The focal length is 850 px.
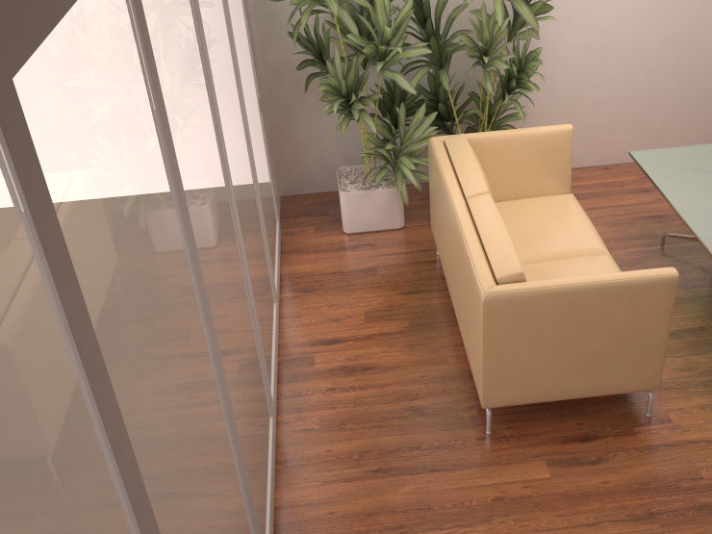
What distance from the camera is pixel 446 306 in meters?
4.98

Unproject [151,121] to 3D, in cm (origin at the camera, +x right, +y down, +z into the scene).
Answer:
(-50, -35, 216)

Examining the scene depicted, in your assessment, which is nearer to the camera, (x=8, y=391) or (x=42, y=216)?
(x=8, y=391)

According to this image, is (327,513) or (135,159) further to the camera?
(327,513)

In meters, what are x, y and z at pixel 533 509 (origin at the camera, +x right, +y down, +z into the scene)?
(0.76, 1.04, 3.56)

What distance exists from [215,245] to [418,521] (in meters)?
1.51

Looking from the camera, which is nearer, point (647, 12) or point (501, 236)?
point (501, 236)

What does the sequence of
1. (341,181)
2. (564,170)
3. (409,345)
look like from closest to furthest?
(409,345), (564,170), (341,181)

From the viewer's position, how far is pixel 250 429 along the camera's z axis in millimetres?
3276

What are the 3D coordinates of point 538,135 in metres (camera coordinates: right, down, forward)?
(1.08, -0.77, 5.07)

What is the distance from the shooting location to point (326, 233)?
588cm

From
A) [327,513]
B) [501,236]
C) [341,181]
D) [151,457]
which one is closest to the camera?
[151,457]

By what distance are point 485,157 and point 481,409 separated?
65.5 inches

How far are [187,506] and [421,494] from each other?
1872mm

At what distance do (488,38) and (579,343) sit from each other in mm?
2142

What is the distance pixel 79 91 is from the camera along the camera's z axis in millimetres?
1576

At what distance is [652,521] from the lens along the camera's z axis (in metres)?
3.44

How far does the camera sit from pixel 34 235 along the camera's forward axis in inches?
49.1

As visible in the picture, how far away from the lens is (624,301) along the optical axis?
3643 millimetres

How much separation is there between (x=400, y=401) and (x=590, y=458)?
99 centimetres

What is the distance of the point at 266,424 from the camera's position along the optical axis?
12.5ft

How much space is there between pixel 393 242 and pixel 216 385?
3.17m

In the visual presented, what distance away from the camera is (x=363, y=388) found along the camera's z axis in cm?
438
